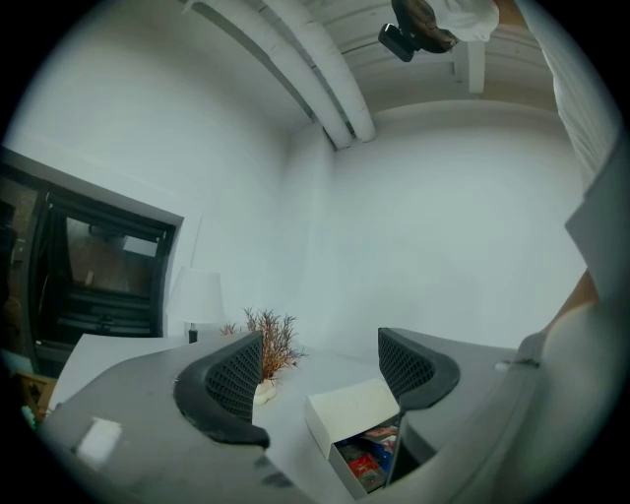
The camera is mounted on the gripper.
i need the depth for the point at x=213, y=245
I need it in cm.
75.6 centimetres, roughly.

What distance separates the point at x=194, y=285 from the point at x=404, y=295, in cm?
My estimate is 97.0 centimetres.

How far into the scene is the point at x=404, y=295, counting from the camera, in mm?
It's 752 millimetres away.

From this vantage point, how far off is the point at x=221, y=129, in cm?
I'd estimate 72.5 centimetres.

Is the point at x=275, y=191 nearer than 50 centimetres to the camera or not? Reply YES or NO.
NO

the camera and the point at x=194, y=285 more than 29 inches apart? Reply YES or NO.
NO

